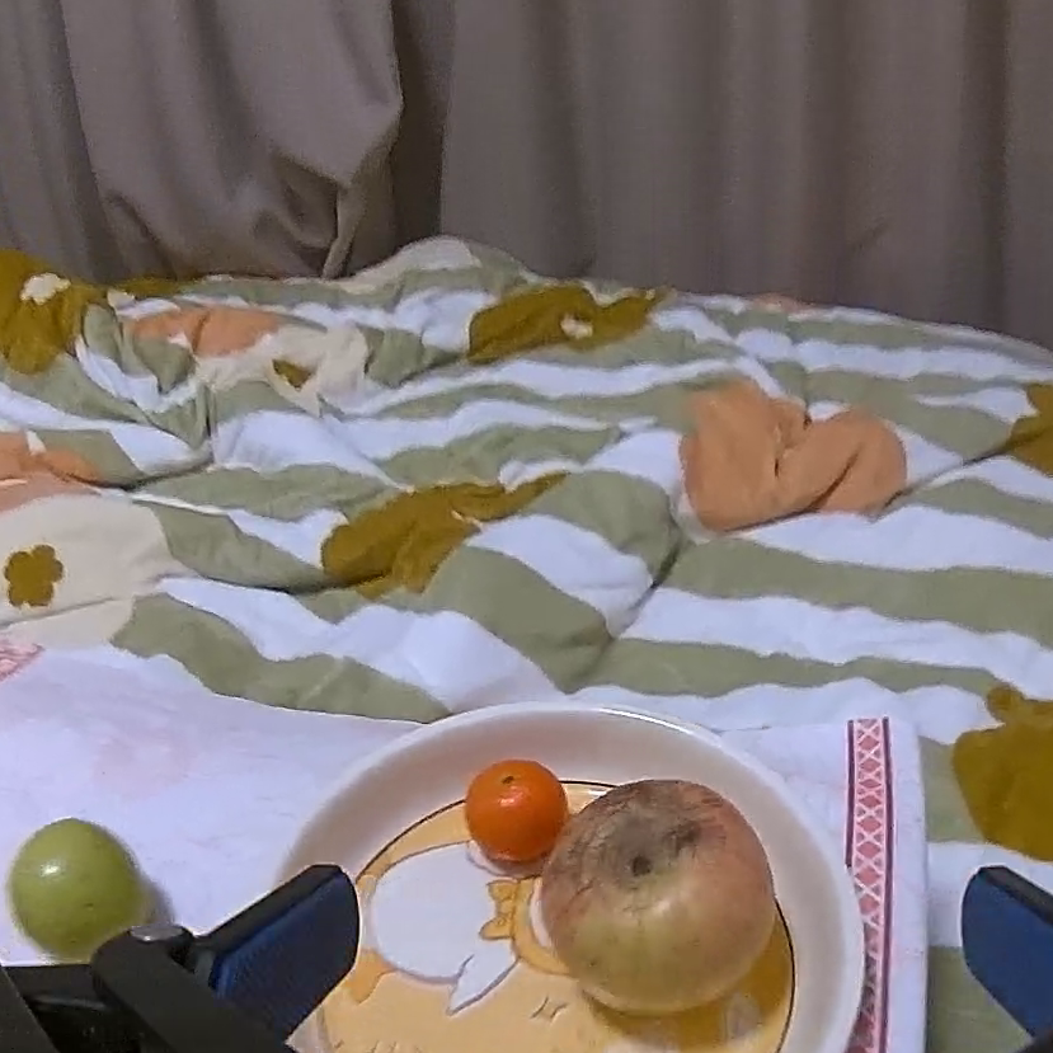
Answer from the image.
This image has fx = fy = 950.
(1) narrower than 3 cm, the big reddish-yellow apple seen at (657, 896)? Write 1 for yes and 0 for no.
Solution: 0
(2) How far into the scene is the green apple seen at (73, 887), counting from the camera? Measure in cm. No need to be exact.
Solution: 29 cm.
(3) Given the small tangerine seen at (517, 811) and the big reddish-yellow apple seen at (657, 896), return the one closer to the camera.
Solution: The big reddish-yellow apple.
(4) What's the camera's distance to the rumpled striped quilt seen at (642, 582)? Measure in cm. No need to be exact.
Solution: 78 cm.
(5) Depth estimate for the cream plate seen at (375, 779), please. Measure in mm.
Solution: 343 mm.
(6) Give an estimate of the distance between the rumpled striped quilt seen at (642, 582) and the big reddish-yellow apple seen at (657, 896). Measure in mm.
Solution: 524 mm.
